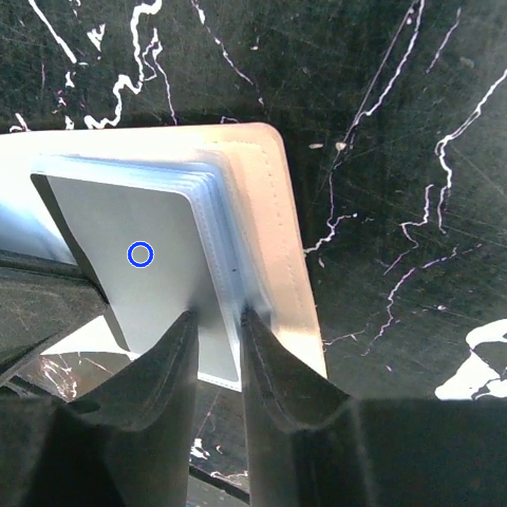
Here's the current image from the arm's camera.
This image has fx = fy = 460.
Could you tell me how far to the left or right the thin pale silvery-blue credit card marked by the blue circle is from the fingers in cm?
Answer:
2.3 centimeters left
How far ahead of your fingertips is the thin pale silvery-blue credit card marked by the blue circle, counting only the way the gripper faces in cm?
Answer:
Approx. 0.9 centimeters
